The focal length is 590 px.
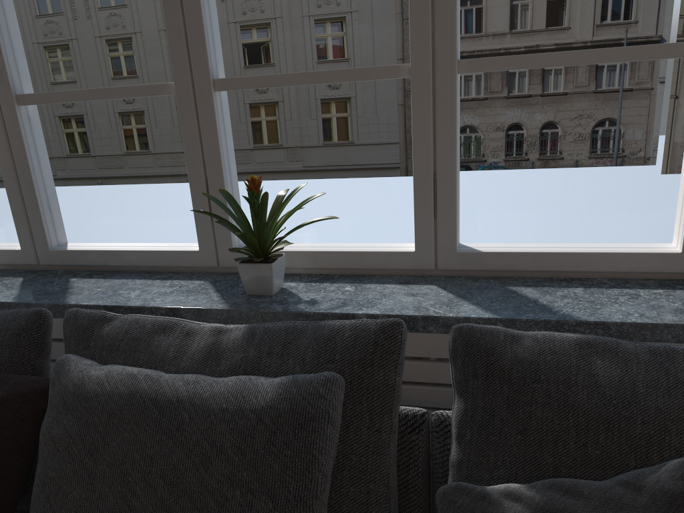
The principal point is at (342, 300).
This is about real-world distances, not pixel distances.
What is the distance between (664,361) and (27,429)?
51.0 inches

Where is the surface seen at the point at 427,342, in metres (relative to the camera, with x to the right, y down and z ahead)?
(0.21, 0.10, 1.44)

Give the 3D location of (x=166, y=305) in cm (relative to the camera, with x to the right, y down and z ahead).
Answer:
(-48, 1, 162)

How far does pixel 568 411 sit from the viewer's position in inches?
41.3

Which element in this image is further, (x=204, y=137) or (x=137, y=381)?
(x=204, y=137)

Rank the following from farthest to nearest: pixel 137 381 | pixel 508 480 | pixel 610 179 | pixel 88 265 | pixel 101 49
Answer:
pixel 101 49
pixel 610 179
pixel 88 265
pixel 137 381
pixel 508 480

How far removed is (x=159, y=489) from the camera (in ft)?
3.67

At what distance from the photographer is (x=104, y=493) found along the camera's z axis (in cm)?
114

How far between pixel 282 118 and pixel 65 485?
58.8 metres

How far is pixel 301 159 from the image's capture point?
5755 centimetres

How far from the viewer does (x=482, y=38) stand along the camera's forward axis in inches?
2005

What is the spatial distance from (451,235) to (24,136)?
140 centimetres

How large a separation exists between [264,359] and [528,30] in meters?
55.4

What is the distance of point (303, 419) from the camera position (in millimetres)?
1094

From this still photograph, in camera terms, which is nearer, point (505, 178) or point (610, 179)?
point (610, 179)

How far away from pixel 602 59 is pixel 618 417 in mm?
897

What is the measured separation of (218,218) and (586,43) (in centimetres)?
5433

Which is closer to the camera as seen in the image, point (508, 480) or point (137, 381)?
point (508, 480)

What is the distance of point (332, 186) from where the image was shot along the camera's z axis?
5545 centimetres

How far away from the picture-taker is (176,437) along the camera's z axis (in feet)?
3.71

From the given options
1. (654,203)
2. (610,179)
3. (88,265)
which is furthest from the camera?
(610,179)

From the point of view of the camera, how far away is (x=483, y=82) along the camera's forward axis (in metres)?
52.0

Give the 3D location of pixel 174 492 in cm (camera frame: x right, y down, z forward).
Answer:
(-32, 36, 111)
